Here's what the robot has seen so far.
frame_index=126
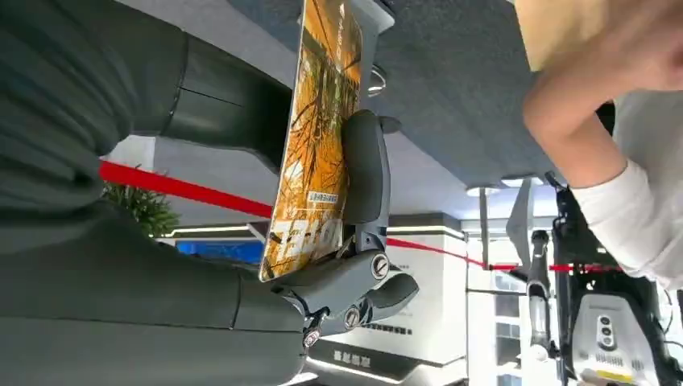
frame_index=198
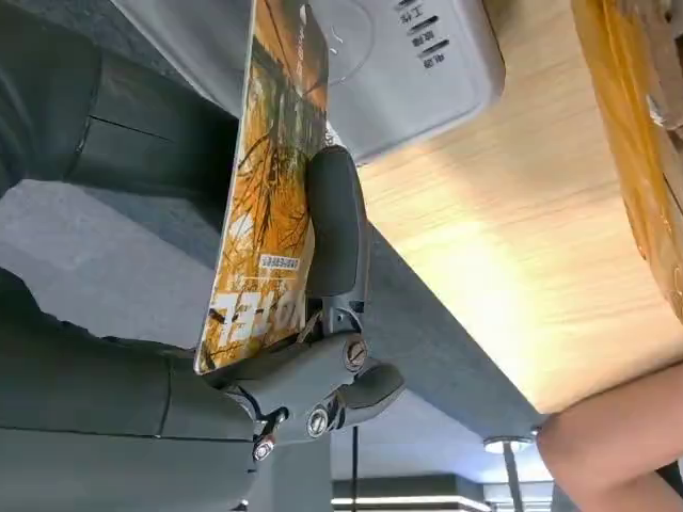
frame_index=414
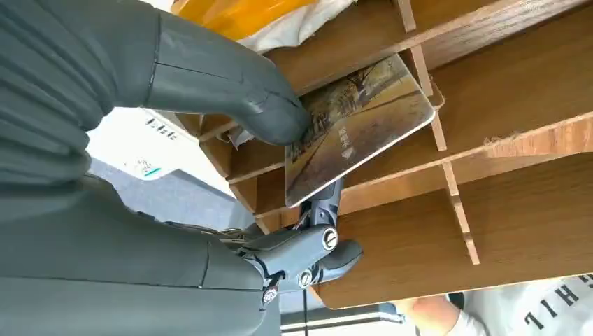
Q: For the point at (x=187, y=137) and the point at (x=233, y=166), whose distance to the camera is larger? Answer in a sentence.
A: The point at (x=187, y=137) is the farther one.
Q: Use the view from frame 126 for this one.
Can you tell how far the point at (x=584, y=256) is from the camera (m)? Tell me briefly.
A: Maybe 1.55 m.
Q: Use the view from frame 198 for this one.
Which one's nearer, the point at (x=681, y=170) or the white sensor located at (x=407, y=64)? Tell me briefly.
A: Closer: the point at (x=681, y=170)
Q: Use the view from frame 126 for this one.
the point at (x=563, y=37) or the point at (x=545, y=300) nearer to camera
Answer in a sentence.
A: That would be the point at (x=563, y=37).
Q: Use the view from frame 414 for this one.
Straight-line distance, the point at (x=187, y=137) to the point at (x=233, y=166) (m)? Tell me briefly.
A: ~0.06 m
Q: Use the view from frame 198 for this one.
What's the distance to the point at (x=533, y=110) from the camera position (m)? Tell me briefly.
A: Maybe 0.19 m.
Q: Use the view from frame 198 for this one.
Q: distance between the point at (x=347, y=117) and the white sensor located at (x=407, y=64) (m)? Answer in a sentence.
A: I'd say 0.03 m.
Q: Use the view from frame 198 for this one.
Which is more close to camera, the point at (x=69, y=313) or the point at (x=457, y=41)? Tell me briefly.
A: Looks like the point at (x=457, y=41).
